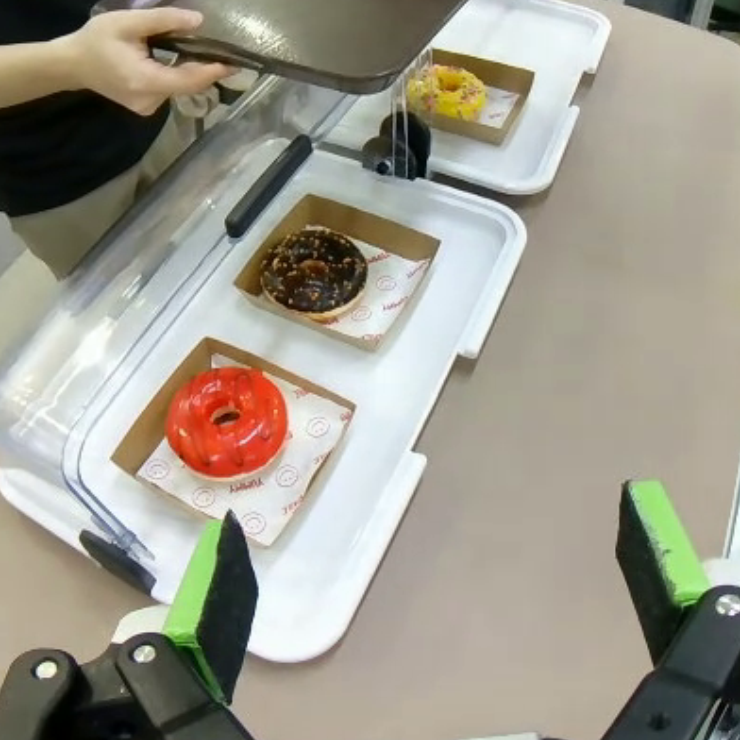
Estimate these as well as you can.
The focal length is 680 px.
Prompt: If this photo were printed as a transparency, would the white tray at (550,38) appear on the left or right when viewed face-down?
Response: Left.

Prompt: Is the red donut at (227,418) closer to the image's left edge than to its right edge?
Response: Yes.

